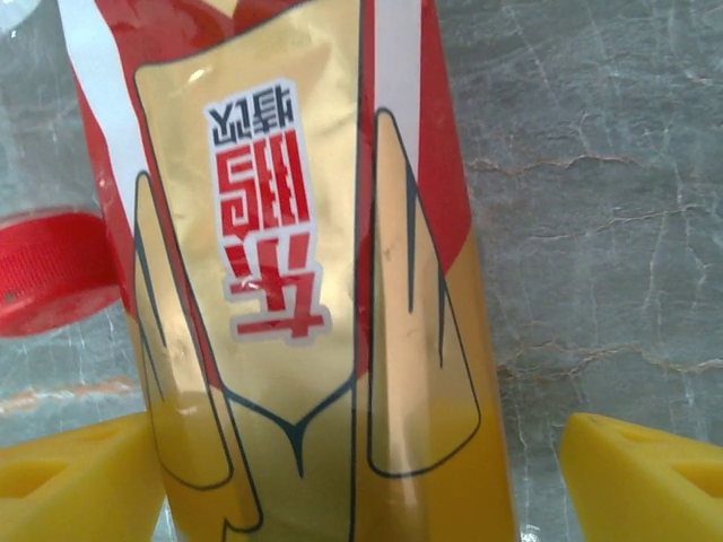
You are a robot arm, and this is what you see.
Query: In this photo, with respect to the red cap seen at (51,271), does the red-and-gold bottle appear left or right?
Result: right
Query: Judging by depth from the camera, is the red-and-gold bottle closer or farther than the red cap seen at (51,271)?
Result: closer
